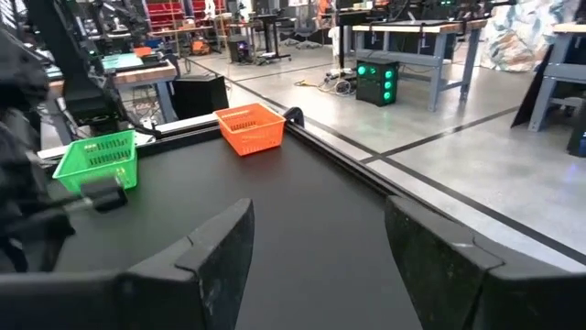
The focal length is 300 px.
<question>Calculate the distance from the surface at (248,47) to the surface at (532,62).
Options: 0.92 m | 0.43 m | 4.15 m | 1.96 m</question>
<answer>4.15 m</answer>
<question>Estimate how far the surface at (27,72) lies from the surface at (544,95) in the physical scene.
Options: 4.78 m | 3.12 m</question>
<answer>3.12 m</answer>
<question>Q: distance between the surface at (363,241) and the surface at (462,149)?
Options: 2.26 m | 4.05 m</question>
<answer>2.26 m</answer>
